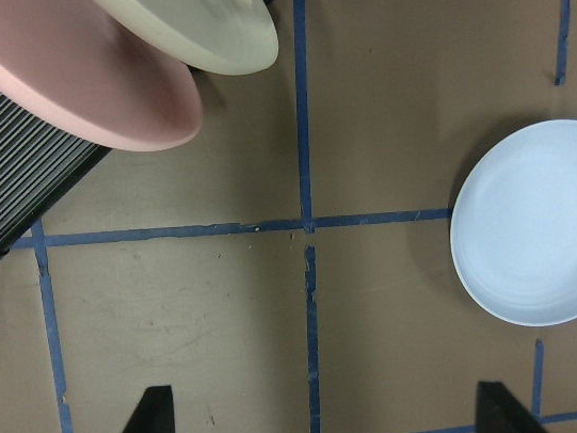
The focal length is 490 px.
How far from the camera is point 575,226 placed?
19.68 inches

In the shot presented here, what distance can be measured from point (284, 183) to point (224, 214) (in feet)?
0.203

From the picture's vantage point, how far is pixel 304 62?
43.8 cm

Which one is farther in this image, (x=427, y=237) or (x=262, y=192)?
(x=427, y=237)

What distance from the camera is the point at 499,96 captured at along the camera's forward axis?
0.466 meters

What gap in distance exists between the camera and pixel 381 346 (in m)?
0.501

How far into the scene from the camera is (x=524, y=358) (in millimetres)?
526

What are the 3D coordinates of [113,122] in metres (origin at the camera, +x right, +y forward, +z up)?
(-0.101, 0.285, 0.055)

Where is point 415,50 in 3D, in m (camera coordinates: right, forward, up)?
(0.114, 0.448, 0.149)

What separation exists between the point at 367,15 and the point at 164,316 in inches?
13.00

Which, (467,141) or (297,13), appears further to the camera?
(467,141)

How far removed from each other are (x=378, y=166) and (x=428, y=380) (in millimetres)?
231

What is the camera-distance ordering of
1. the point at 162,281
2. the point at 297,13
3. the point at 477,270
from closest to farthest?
the point at 297,13 < the point at 162,281 < the point at 477,270

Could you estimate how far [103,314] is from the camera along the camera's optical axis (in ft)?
1.501

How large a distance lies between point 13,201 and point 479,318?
45.4 cm

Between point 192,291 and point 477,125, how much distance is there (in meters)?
0.311

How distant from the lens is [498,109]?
46.8 cm

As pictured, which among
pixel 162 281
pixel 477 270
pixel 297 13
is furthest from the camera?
pixel 477 270

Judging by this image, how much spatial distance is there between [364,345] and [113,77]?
33.8 centimetres

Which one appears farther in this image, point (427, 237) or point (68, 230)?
point (427, 237)

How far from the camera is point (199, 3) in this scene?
1.140 ft

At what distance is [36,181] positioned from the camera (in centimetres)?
41.4

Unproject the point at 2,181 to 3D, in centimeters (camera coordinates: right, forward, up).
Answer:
(-23.9, 41.0, 2.9)
